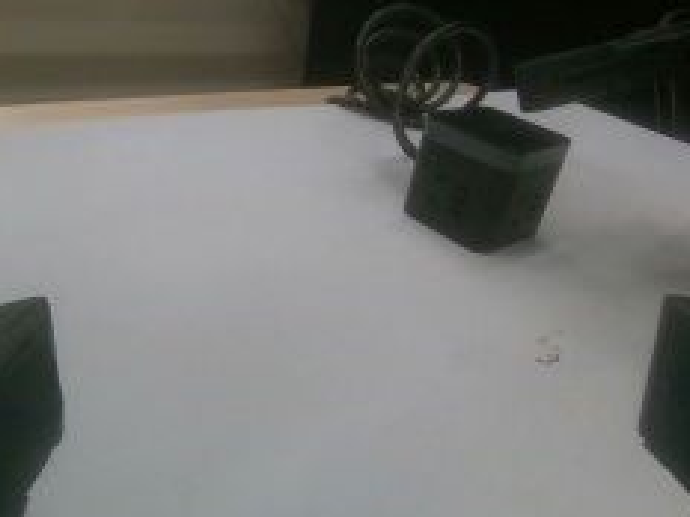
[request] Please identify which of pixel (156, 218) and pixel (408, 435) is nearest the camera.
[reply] pixel (408, 435)
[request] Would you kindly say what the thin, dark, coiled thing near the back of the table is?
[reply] A cable.
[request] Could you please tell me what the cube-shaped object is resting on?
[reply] The white surface.
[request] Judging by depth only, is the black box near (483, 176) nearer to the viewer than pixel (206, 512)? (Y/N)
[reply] N
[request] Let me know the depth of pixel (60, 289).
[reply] 9.5 inches
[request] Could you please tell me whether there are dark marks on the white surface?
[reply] Yes, a few small ones.
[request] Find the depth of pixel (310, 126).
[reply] 18.4 inches
